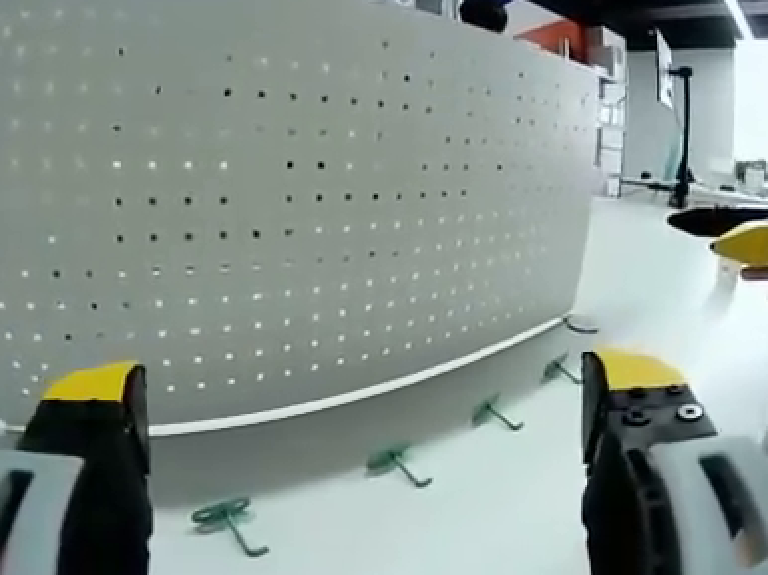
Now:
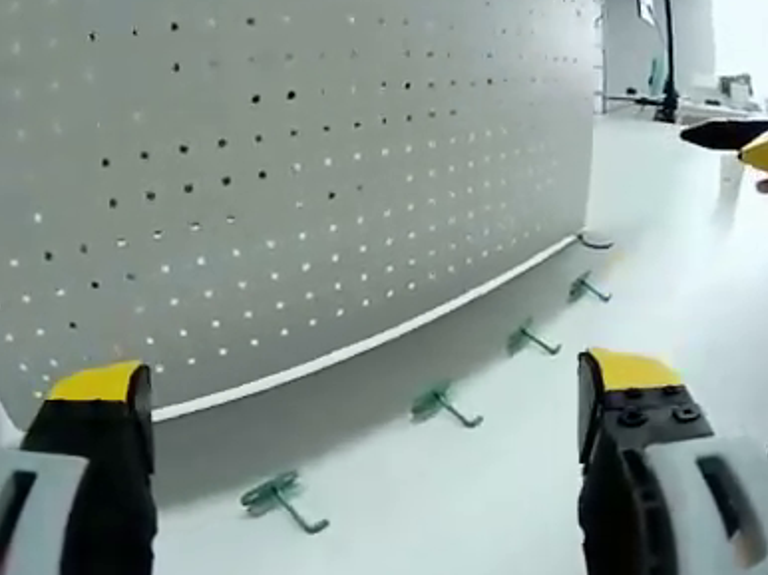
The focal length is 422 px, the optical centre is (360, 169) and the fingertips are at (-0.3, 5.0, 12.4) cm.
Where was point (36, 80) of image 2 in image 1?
[66, 118]
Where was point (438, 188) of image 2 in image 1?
[424, 263]
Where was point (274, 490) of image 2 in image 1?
[224, 513]
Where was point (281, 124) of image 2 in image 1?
[288, 189]
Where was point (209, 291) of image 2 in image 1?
[196, 329]
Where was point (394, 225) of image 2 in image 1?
[375, 294]
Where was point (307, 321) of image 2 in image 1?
[282, 370]
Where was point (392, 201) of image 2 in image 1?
[377, 272]
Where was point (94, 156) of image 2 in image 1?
[109, 194]
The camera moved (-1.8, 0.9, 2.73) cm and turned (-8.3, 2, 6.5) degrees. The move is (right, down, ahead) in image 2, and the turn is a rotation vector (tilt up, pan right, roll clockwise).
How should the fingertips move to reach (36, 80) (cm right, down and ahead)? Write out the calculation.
Match in image 1: (66, 118)
Lens distortion: too large to triangulate
Depth by eye ≈ 18.9 cm
Right of the camera ≈ -19.0 cm
Down from the camera ≈ -5.2 cm
Offset = (right, down, depth) - fingertips = (-19.0, -5.2, 18.9) - (-0.3, 5.0, 12.4) = (-18.7, -10.2, 6.5) cm
Between the fingers? no
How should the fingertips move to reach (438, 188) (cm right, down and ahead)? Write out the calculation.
Match in image 1: (424, 263)
Lens distortion: small
Without the rotation = (424, 263) rotated by (8.3, -2, -6.5) degrees = (414, 193)
Disparity in x = 414 - 438 = -24 px
Pixels from centre = 414 - 360 = 54 px
Depth = (focal length · move right - pixels from centre · move ahead) / disparity = (422 · (-1.8) - 54 · 2.73) / (-24) = (-759.6 - 147.42) / (-24) = -907.02 / (-24) = 37.8 cm
Right of the camera = (x - centre x) · depth / focal length = (438 - 360) · 37.8 / 422 = 7.0 cm
Down from the camera = (y - centre y) · depth / focal length = (188 - 169) · 37.8 / 422 = 1.7 cm
Offset = (right, down, depth) - fingertips = (7.0, 1.7, 37.8) - (-0.3, 5.0, 12.4) = (7.3, -3.3, 25.4) cm
Between the fingers? no
